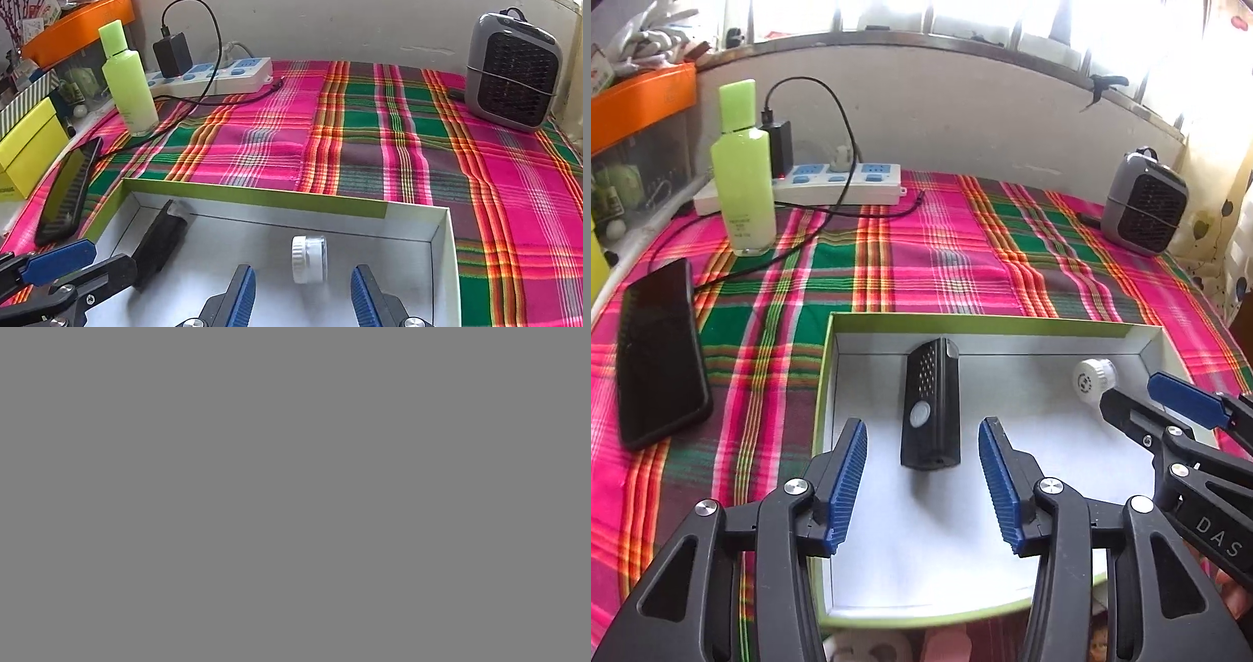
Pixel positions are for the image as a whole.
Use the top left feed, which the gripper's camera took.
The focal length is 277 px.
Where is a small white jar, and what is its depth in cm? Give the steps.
Position in the image: (309, 258)
Edges: (309, 236), (309, 283)
Size in pixels = 283 - 236 = 47 px
Real size ~ 2.6 cm
Depth = focal length * real size / size in pixels = 277 * 2.6 / 47 = 15.3 cm
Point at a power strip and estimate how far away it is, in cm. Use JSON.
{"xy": [221, 76], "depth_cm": 33.8}
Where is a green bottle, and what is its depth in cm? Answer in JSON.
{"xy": [128, 78], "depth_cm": 25.2}
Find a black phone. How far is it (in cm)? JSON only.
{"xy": [66, 192], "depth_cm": 23.5}
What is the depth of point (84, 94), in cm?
39.5
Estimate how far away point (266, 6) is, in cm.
41.3
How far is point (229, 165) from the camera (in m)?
0.244
